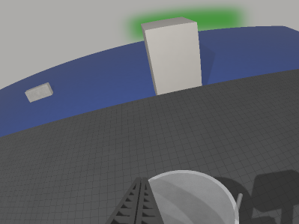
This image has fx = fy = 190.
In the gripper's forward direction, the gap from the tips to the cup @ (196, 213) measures 0.03 meters.
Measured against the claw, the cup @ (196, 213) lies right.
